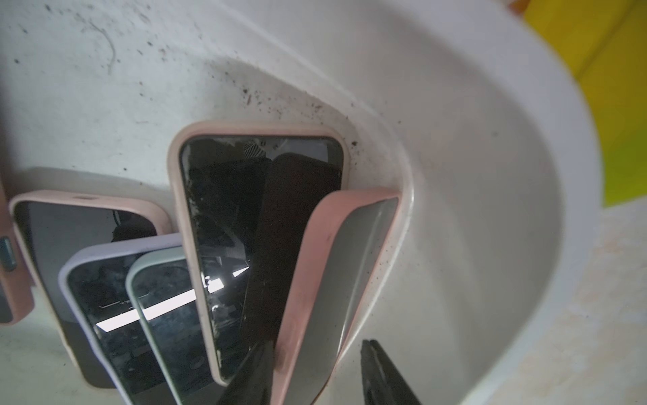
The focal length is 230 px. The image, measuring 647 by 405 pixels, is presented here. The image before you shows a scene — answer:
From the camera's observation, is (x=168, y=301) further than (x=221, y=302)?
Yes

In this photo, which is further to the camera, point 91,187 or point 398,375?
point 91,187

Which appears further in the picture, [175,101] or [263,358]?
[175,101]

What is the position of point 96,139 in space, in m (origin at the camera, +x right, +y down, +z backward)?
(-0.110, -0.034, -0.112)

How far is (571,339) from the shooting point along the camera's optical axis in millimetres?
192

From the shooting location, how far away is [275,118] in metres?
0.110

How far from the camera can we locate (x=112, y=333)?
5.51 inches

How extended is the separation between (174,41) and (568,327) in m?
0.321

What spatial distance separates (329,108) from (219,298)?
0.095 metres

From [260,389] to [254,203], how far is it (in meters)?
0.061

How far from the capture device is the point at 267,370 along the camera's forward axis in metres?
0.080

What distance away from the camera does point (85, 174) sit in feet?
0.395

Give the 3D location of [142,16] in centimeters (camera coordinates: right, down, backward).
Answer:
(-7.2, -7.4, -9.2)

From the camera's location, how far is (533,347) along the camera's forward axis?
19.6 cm

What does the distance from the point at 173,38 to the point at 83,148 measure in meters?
0.071

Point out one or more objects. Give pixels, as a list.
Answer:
- wall (490, 175)
- pink-cased phone (350, 262)

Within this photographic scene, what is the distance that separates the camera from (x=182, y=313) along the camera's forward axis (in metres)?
0.137

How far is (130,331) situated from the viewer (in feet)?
0.460
